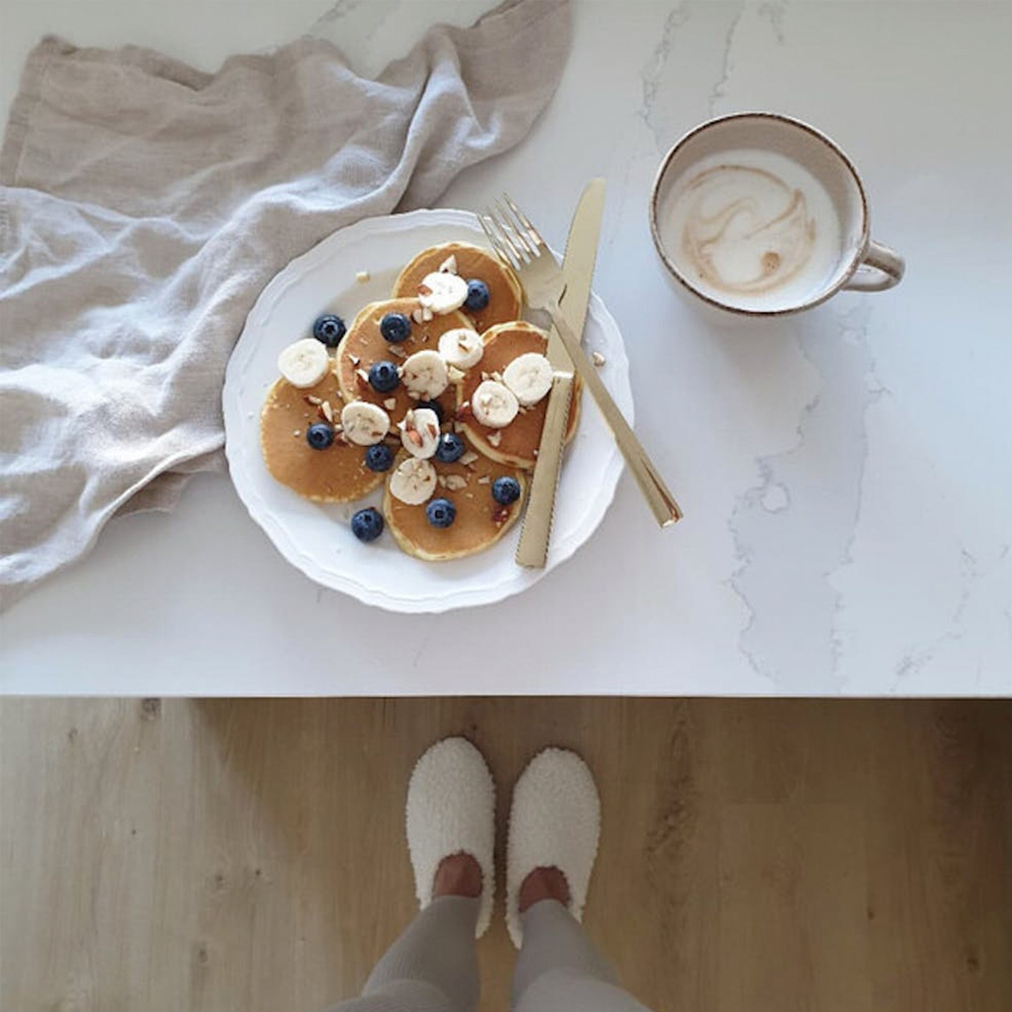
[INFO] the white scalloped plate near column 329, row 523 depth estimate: 0.967 meters
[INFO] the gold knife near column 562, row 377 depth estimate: 0.953 meters
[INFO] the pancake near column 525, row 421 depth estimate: 0.958 meters
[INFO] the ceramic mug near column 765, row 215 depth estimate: 0.967 meters
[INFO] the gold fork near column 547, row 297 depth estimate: 0.970 meters
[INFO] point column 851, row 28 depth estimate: 1.036 meters
